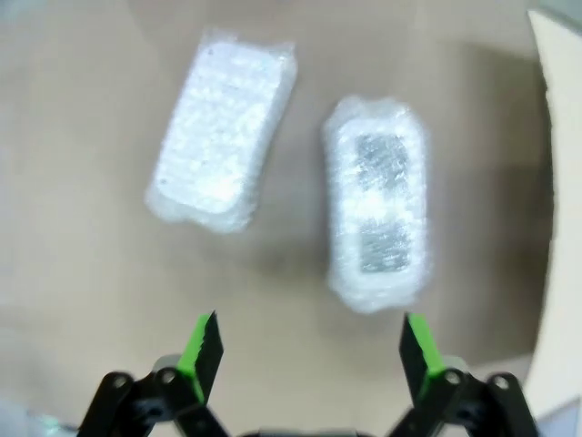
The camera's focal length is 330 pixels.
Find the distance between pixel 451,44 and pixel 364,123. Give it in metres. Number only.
0.162
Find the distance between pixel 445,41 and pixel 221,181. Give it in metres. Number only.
0.267
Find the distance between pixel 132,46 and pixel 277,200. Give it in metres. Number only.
0.226
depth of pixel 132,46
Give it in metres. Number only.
0.282
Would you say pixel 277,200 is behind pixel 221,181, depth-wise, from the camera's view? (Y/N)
Y
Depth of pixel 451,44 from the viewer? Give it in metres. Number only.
0.280
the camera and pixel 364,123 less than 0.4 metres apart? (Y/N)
Y
